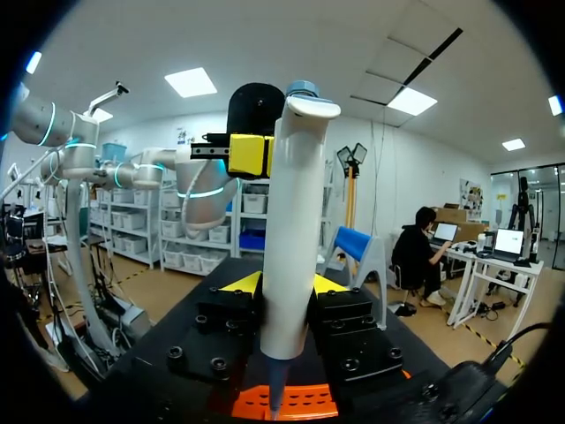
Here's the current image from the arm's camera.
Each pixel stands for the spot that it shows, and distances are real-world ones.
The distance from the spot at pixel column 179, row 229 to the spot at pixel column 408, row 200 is 3.70m.
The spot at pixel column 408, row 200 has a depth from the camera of 2.78m.
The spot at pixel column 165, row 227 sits 2.19m from the camera.
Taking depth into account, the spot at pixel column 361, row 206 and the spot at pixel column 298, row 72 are 2.10m apart.
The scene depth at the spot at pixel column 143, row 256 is 2.27m.
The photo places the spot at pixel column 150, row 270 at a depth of 2.10m.
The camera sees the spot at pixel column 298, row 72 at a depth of 1.81m.
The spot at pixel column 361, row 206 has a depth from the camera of 2.74m.
